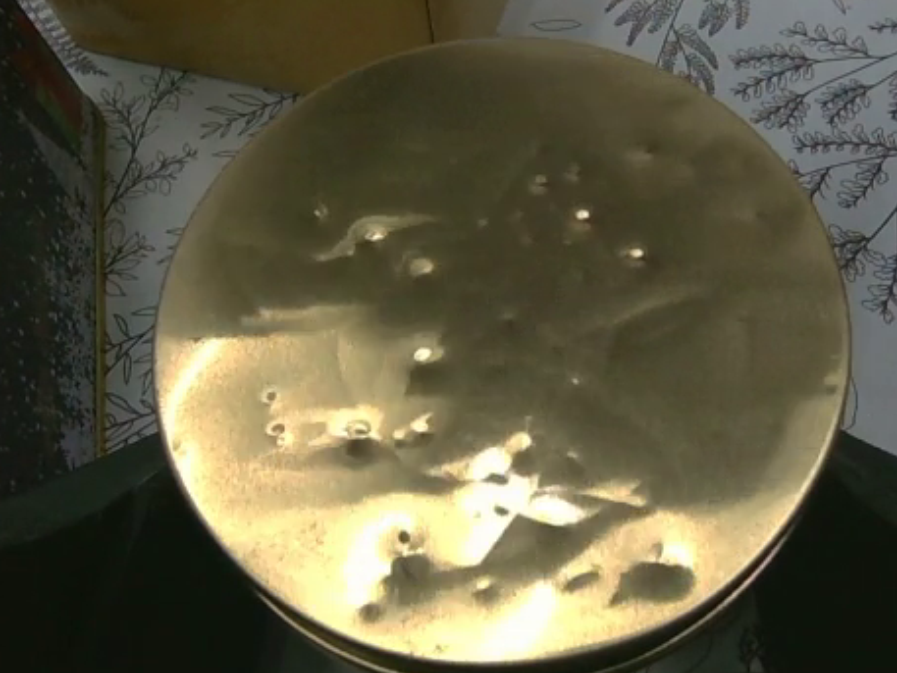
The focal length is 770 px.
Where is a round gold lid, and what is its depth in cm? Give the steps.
Location: (503, 328)
Opposite edges: (157, 398), (844, 311)
Apparent size = √((844 - 157)² + (398 - 311)²) = 692 px
True size ≈ 7.8 cm
Depth = focal length · true size / apparent size = 770 · 7.8 / 692 = 8.7 cm
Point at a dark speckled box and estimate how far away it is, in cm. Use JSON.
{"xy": [6, 301], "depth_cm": 12.7}
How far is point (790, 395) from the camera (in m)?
0.083
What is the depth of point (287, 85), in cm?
19.2
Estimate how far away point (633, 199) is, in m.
0.095
